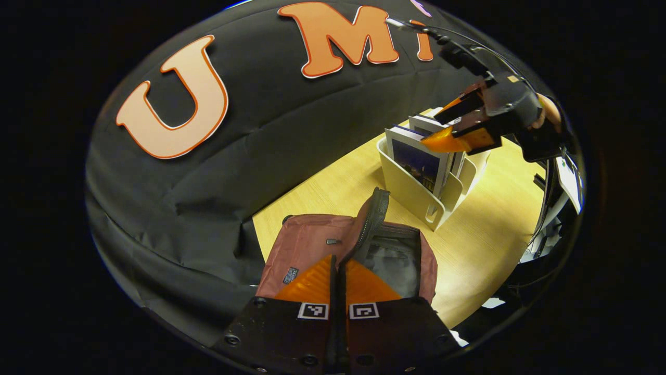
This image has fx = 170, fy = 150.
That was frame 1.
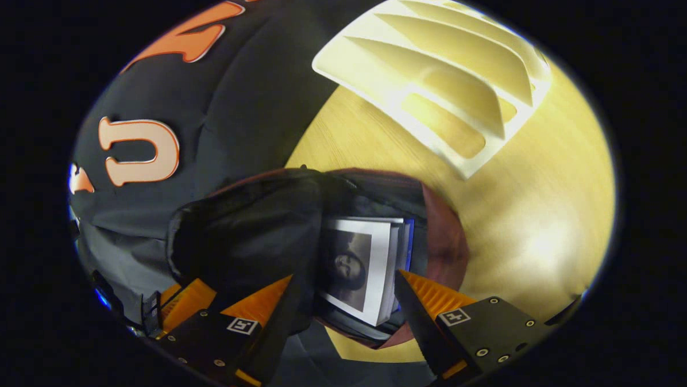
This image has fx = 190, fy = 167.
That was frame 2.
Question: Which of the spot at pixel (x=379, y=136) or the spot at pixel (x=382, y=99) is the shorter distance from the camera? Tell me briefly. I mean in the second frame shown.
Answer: The spot at pixel (x=382, y=99) is closer.

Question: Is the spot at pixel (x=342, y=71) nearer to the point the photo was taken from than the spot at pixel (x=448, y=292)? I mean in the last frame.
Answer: no

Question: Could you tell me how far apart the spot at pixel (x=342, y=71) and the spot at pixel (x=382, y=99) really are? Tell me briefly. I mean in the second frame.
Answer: The distance is about 9.4 centimetres.

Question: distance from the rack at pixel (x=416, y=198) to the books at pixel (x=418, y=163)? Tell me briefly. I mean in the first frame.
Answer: That's roughly 9.6 centimetres.

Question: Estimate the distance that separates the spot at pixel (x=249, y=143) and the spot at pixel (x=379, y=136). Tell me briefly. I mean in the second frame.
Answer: Looks like 36.7 centimetres.

